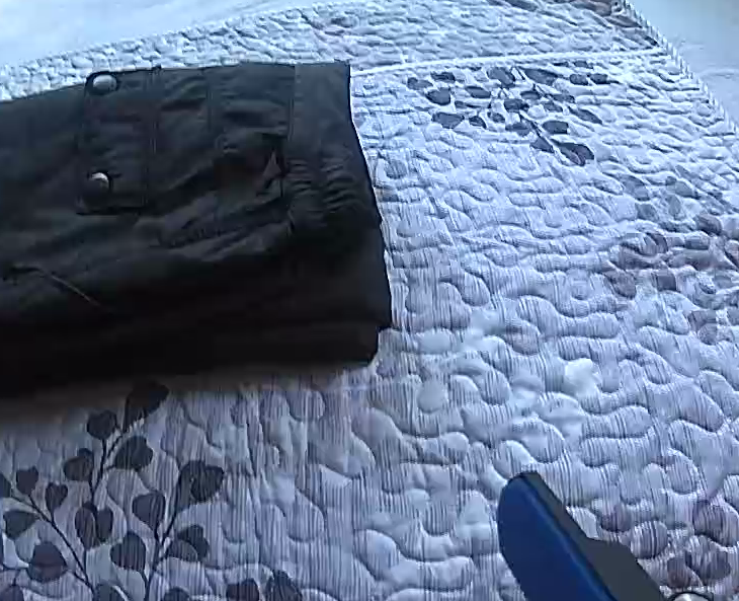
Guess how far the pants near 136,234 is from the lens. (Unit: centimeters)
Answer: I'd estimate 28.8 centimeters.
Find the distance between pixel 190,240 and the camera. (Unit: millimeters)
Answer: Pixel 190,240 sits about 281 millimeters away.
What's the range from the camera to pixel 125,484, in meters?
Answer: 0.270 meters or so.
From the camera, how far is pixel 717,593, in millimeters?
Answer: Looks like 237 millimeters.
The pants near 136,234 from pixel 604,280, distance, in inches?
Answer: Just about 10.0 inches.
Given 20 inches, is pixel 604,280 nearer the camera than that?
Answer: Yep.
